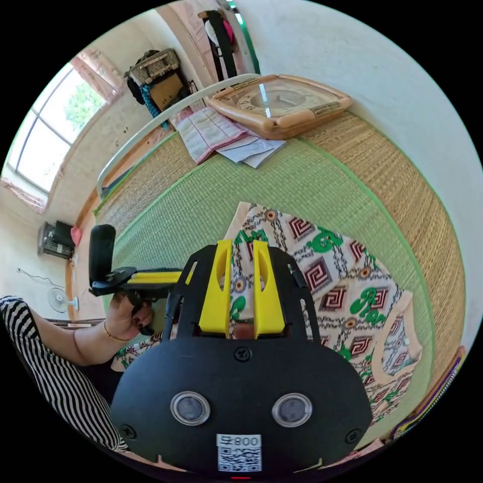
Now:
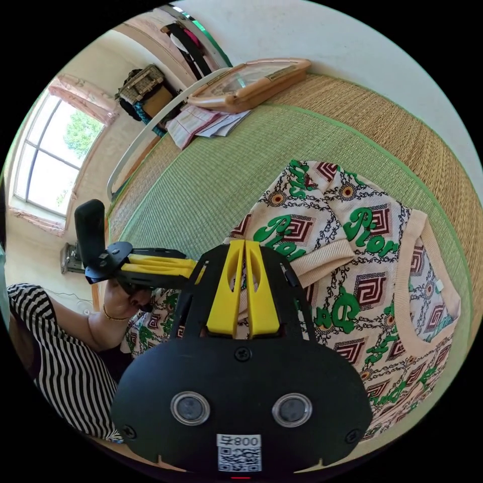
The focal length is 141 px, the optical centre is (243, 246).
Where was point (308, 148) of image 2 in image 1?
[341, 218]
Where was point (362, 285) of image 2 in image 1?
[356, 343]
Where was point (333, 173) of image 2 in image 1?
[361, 254]
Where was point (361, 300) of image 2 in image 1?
[353, 352]
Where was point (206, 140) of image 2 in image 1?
[229, 163]
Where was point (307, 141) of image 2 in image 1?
[341, 208]
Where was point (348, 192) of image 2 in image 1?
[365, 273]
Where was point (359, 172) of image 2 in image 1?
[376, 254]
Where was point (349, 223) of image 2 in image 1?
[359, 299]
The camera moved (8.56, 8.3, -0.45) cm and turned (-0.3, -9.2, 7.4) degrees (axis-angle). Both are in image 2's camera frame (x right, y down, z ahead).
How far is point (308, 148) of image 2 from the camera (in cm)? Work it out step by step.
Same point in image 1: (341, 218)
Lens distortion: too large to triangulate
Estimated depth ≈ 17.8 cm
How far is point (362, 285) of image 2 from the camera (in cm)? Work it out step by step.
Same point in image 1: (356, 343)
Lens distortion: too large to triangulate
Estimated depth ≈ 11.9 cm
